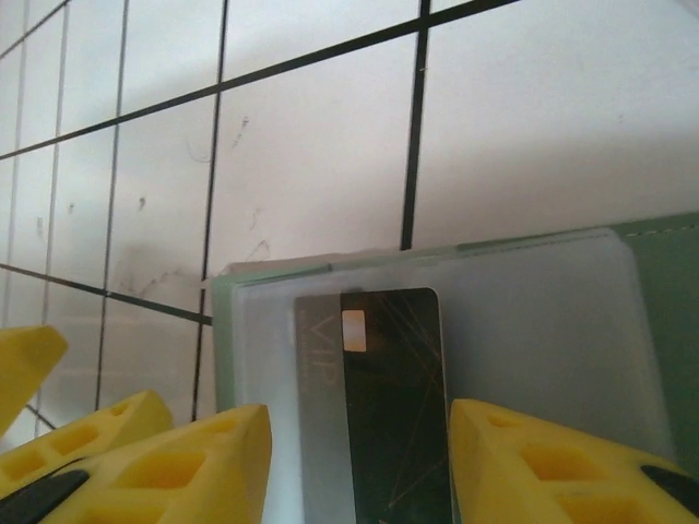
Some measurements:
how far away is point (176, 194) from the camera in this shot roughly 20.3 centimeters
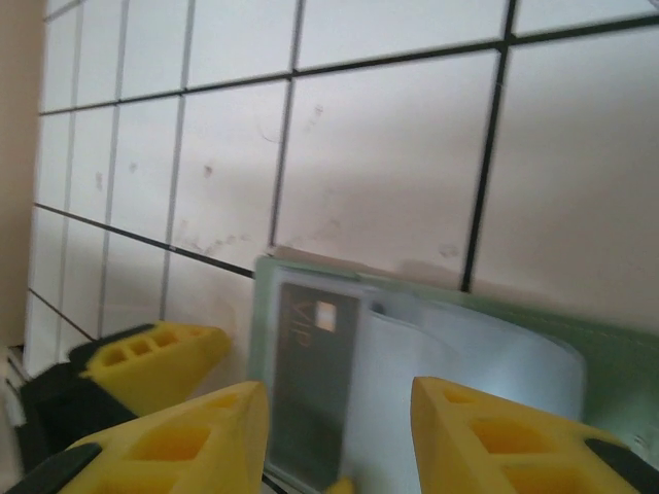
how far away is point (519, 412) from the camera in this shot roughly 7.1 centimeters
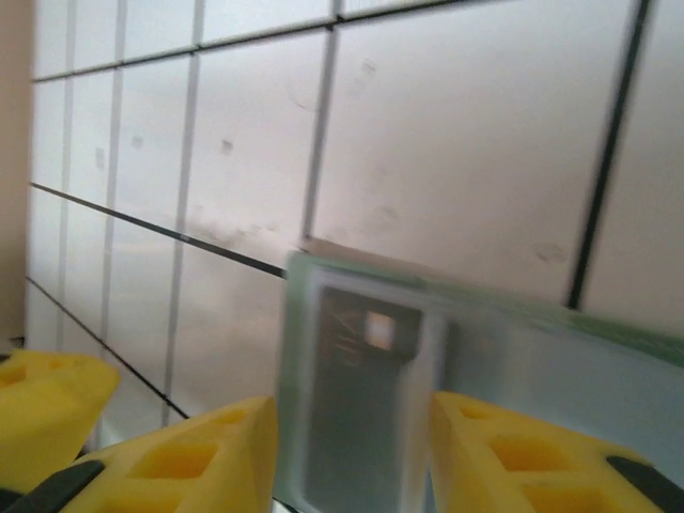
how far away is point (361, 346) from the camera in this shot roughly 14.9 centimeters
